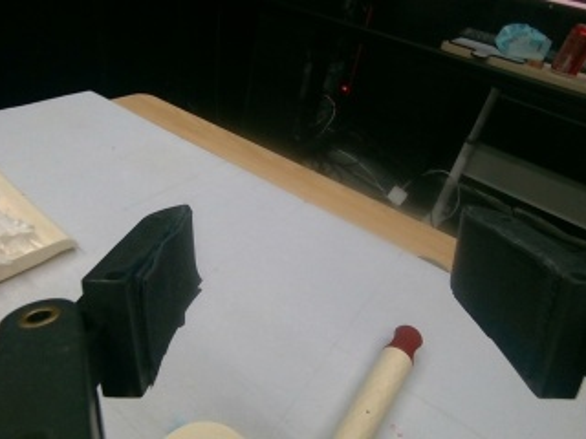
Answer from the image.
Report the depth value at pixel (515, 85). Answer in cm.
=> Approximately 92.7cm.
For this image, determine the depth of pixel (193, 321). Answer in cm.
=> Approximately 29.9cm.
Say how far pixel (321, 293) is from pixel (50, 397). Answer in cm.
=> Approximately 30.3cm.
